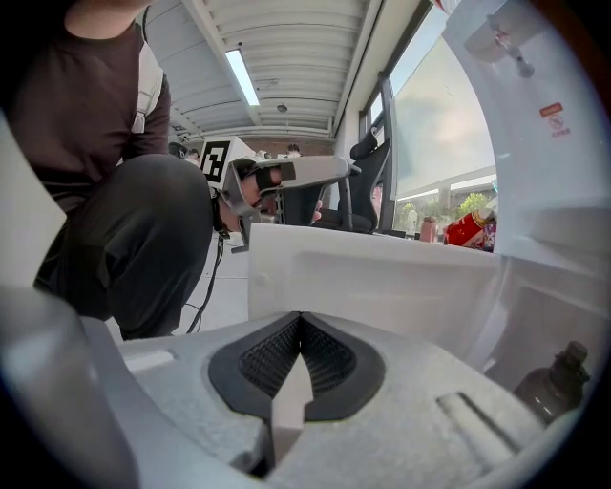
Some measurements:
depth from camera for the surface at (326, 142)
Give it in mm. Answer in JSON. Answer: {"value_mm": 3077}
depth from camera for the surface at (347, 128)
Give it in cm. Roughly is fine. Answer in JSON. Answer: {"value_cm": 205}
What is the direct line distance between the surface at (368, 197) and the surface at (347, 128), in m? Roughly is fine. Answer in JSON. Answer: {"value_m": 2.13}
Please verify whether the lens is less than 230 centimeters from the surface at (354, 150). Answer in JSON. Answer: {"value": true}
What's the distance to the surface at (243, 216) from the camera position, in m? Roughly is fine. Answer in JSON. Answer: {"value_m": 0.18}
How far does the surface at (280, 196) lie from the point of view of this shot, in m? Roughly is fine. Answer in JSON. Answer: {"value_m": 0.18}
